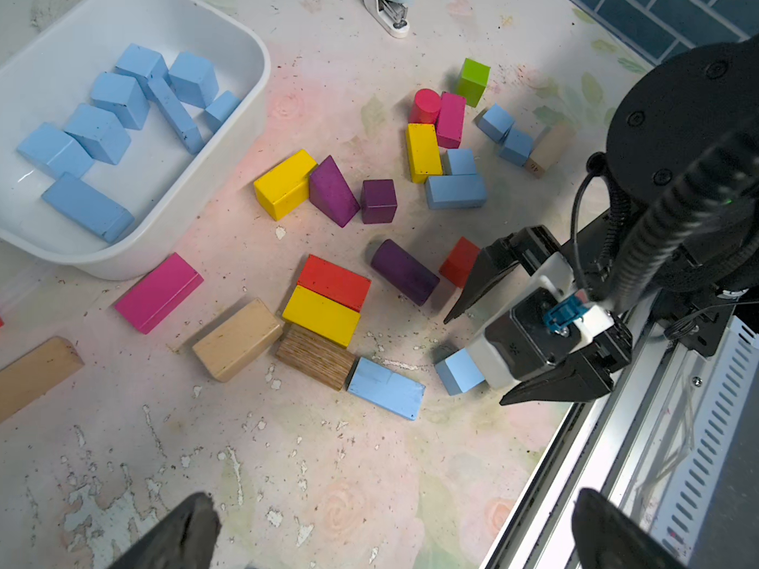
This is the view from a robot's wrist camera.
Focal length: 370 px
1. Suppose the robot spins its wrist half a turn around the camera's viewing axis. Would the yellow rectangular brick at (281, 188) then appear right or left of the purple wooden cylinder at (401, 269)?
Options: right | left
right
2. If a horizontal line sweeps up the photo from its bottom edge, which would it touch first, the blue block at (383, 387) or the yellow rectangular brick at (281, 188)?
Options: the yellow rectangular brick | the blue block
the blue block
3. If the items were listed from top to bottom as they appear in the image, would the blue block at (383, 387) come after the purple wooden cylinder at (401, 269)?
Options: no | yes
yes
4. After rotating the image 180 degrees, does the purple wooden cylinder at (401, 269) appear to the left of the yellow rectangular brick at (281, 188)?
Options: no | yes
yes
